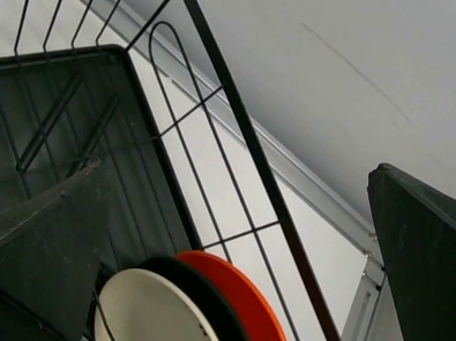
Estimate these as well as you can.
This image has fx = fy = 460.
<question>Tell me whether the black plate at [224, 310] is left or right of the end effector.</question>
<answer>Left, judging by the image.</answer>
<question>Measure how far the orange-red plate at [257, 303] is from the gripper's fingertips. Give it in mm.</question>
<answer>Looks like 215 millimetres.</answer>
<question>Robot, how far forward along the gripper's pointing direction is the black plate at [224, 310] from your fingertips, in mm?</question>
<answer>The black plate at [224, 310]: 18 millimetres.</answer>
